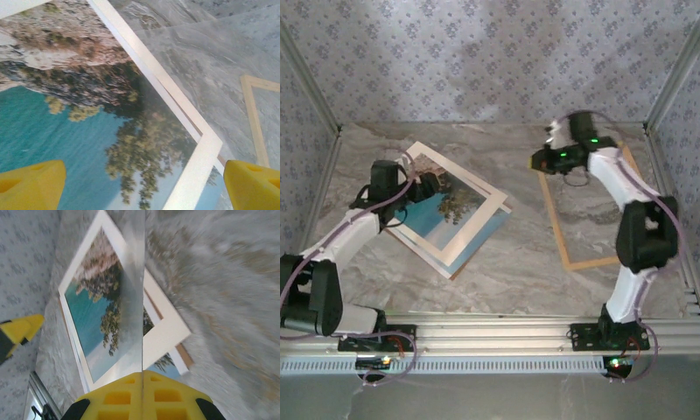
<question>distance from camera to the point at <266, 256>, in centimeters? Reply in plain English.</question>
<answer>The camera is separated from the point at <266, 256> by 20.0 cm.</answer>
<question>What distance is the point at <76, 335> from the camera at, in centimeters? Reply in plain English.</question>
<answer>The picture puts the point at <76, 335> at a depth of 48.7 cm.</answer>
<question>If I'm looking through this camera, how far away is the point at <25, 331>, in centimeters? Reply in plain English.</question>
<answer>In this image, the depth of the point at <25, 331> is roughly 27.6 cm.</answer>
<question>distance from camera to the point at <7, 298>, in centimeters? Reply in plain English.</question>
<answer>In camera coordinates, the point at <7, 298> has a depth of 62.5 cm.</answer>
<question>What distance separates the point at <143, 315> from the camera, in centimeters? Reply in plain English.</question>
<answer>The depth of the point at <143, 315> is 32.3 cm.</answer>
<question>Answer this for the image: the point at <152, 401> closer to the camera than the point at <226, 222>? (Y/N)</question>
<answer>Y</answer>
